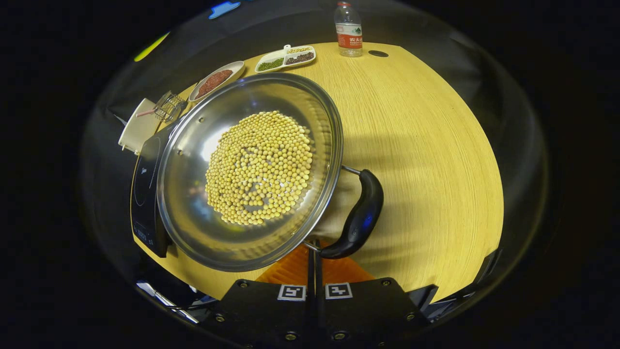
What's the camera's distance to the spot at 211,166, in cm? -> ~21.1 cm
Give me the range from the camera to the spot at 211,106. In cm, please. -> ~19.7 cm
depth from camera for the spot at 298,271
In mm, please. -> ~90 mm
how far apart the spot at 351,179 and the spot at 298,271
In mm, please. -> ~125 mm
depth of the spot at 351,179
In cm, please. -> ~17.6 cm
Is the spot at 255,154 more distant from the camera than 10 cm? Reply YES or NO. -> YES
